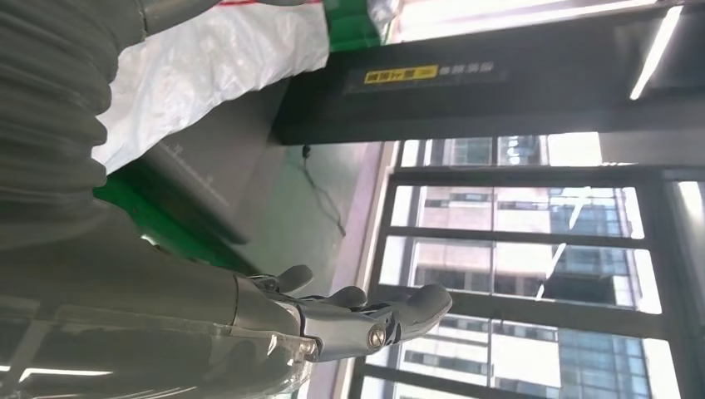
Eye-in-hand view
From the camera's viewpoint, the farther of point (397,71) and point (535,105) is point (397,71).
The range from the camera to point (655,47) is 36 cm.
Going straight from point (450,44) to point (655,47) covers 21 cm.
